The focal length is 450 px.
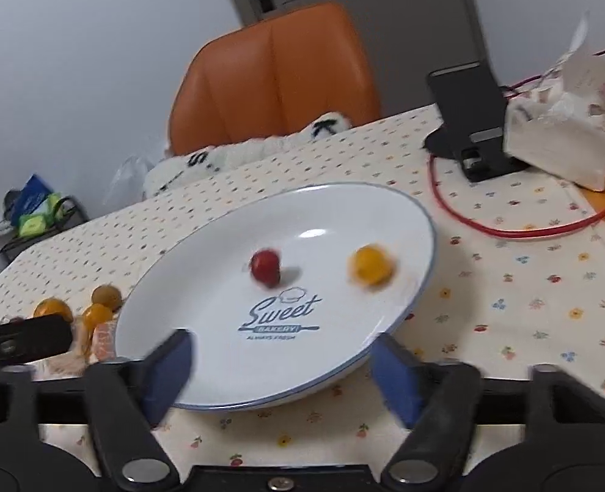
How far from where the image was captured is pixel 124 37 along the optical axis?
158.9 centimetres

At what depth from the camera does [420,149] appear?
44.2 cm

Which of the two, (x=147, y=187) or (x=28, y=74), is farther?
(x=28, y=74)

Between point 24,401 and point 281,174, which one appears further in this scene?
point 281,174

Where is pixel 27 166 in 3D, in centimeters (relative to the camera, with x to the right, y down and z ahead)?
(-129.3, -36.6, 185.1)

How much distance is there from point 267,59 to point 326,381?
0.795m

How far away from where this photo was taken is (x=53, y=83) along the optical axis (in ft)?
5.461

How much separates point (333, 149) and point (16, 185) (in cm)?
198.8

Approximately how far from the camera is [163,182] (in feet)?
2.928

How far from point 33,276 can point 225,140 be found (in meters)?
0.518

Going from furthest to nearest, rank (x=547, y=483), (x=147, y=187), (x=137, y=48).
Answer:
(x=137, y=48) → (x=147, y=187) → (x=547, y=483)

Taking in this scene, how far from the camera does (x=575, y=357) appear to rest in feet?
0.605

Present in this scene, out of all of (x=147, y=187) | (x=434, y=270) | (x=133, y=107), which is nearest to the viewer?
(x=434, y=270)

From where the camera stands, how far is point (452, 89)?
1.248ft

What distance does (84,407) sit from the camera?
0.079 m

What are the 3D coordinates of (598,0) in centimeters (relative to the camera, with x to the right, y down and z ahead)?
(67.7, -54.0, 75.9)

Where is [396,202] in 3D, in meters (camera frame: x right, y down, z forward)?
(0.062, -0.029, 0.297)

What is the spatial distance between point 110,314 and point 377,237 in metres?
0.221

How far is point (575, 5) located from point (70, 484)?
4.080 feet

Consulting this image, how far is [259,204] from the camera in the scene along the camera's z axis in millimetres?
362

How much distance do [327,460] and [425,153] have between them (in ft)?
1.059

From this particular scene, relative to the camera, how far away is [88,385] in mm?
80
